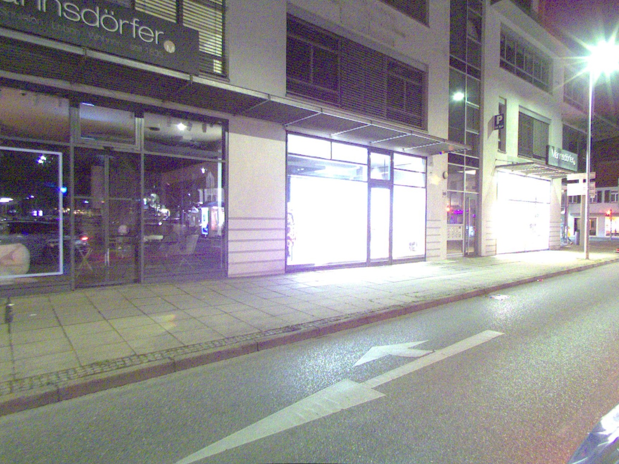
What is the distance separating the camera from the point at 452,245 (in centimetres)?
1714

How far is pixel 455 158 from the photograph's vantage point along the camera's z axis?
48.5 feet

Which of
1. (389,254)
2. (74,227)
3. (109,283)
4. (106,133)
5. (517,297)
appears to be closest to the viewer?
(74,227)

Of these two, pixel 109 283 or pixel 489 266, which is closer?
pixel 109 283

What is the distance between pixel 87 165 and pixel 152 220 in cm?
281

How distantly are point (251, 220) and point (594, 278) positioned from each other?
9512 mm

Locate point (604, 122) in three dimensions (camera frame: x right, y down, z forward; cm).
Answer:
(1714, -613, 2244)

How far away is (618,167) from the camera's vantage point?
4385 cm

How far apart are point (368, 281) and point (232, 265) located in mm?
3123

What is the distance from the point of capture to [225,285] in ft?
25.5

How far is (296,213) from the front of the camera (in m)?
10.3

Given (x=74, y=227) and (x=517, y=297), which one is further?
(x=517, y=297)

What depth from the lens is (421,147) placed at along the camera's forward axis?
41.3 feet

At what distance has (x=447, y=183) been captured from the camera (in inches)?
678

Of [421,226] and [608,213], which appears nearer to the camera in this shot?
[421,226]

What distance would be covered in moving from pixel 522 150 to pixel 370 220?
11.4 metres

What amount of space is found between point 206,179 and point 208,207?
107 centimetres

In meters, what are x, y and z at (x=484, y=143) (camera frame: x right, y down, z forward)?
(7.20, -3.53, 15.85)

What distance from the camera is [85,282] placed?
706 centimetres

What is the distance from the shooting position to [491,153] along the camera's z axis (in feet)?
53.2

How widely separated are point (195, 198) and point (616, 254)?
1895 centimetres

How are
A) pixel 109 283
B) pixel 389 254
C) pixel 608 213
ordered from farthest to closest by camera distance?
pixel 608 213
pixel 389 254
pixel 109 283

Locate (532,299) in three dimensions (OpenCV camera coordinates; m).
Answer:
(4.46, 1.29, 7.74)
